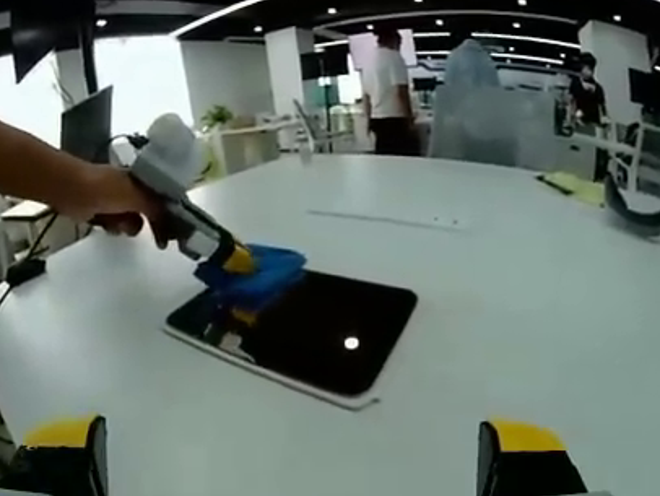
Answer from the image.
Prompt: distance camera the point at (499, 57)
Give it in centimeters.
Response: 522.6 cm

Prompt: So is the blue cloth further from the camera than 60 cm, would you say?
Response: no

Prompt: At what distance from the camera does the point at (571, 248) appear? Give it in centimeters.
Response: 43.2 cm

